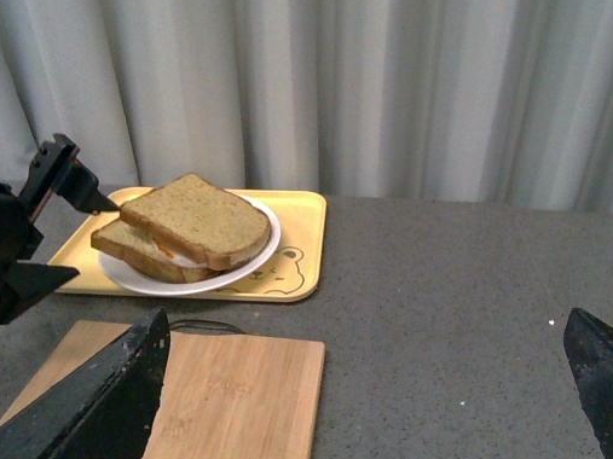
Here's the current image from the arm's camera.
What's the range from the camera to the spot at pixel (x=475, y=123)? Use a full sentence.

The estimated depth of the spot at pixel (x=475, y=123) from the camera is 0.641 m.

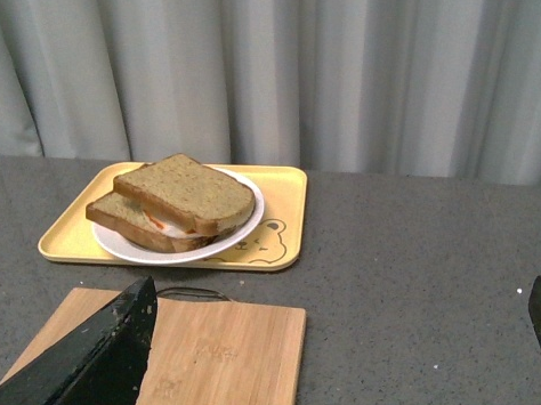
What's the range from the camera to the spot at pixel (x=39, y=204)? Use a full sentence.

The estimated depth of the spot at pixel (x=39, y=204) from the camera is 0.649 m.

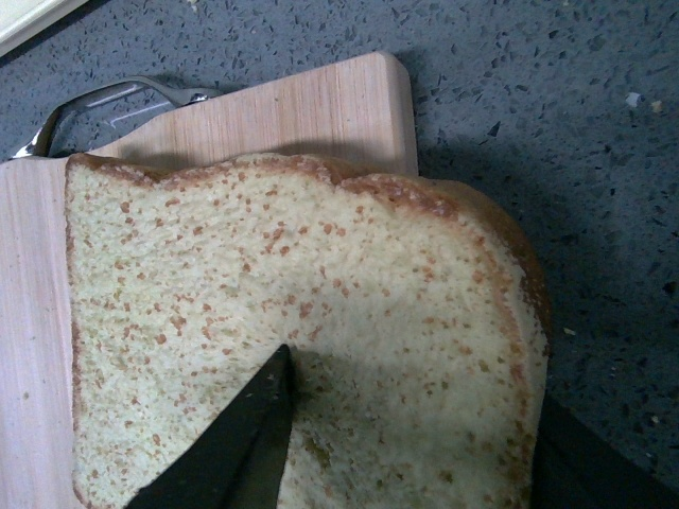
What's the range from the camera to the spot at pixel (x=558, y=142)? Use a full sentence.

The estimated depth of the spot at pixel (x=558, y=142) from the camera is 0.100 m.

